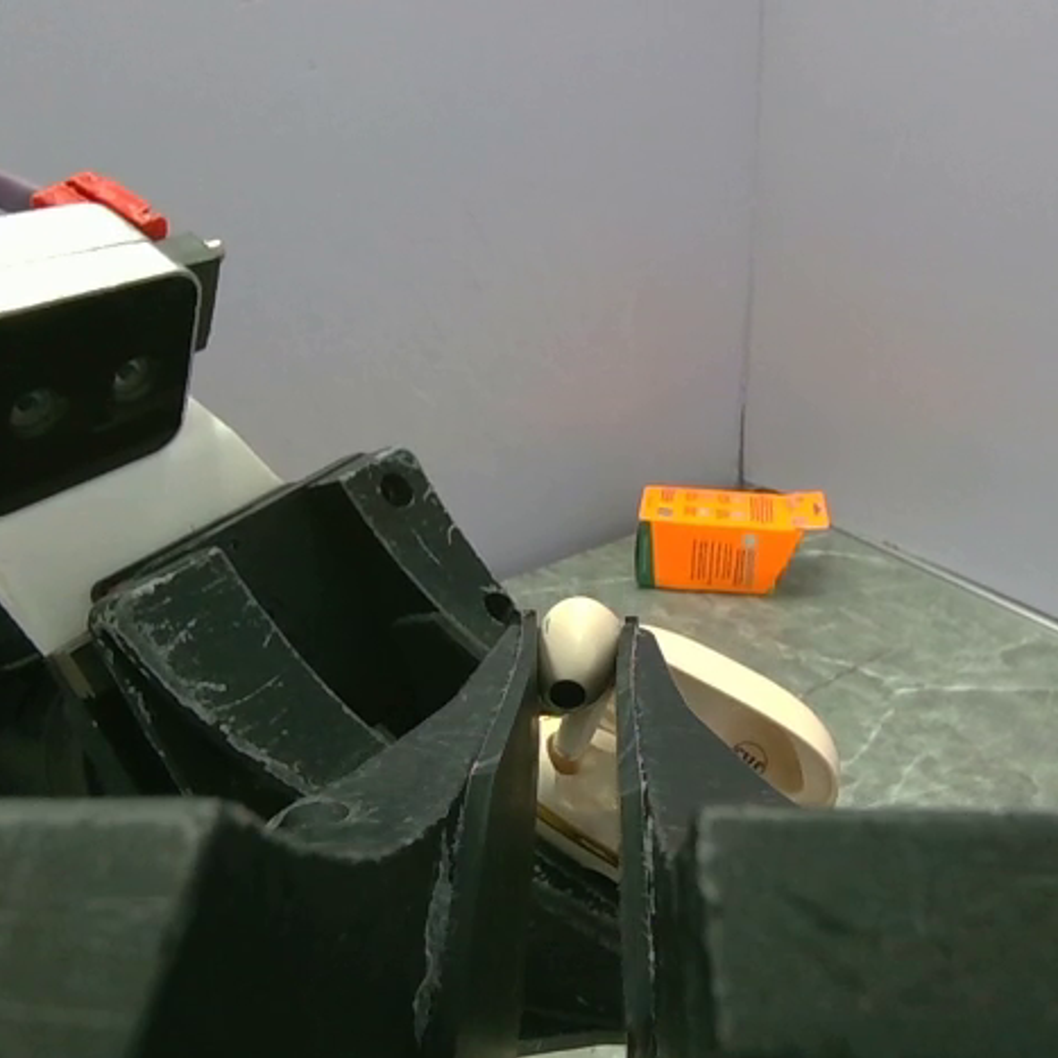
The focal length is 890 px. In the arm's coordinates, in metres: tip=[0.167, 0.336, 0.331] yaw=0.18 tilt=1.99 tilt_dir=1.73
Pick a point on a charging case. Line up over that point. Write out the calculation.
Charging case: pixel (760, 719)
Spot straight below the gripper: (580, 649)
Gap right in the image ≈ 0.030 m
Gap up in the image ≈ -0.004 m
Image right, in the arm's axes = (cos(yaw), sin(yaw)) = (cos(0.18), sin(0.18)) = (0.984, 0.179)
Image up, in the arm's axes = (-sin(yaw), cos(yaw)) = (-0.179, 0.984)
Move = gap right × image right + gap up × image up = 0.030 × (0.984, 0.179) + (-0.004) × (-0.179, 0.984) = (0.030, 0.001) m
New position = tip + move = (0.167, 0.336) + (0.030, 0.001) = (0.197, 0.337) m
Length of the move = √(0.030² + 0.001²) = 0.030 m
Lined up to begin with (within 0.02 m)? 0.030 ≥ 0.02, so no
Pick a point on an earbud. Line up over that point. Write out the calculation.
Earbud: pixel (578, 628)
Spot straight below the gripper: (580, 649)
Gap right in the image ≈ 0.000 m
Gap up in the image ≈ -0.009 m (as if seen from straight overhead; perspective puts the point's pixel above the landing spot)
Image right, in the arm's axes = (cos(yaw), sin(yaw)) = (cos(0.18), sin(0.18)) = (0.984, 0.179)
Image up, in the arm's axes = (-sin(yaw), cos(yaw)) = (-0.179, 0.984)
Move = gap right × image right + gap up × image up = 0.000 × (0.984, 0.179) + (-0.009) × (-0.179, 0.984) = (0.002, -0.009) m
New position = tip + move = (0.167, 0.336) + (0.002, -0.009) = (0.169, 0.327) m
Length of the move = √(0.002² + (-0.009)²) = 0.009 m
Lined up to begin with (within 0.02 m)? 0.009 < 0.02, so yes
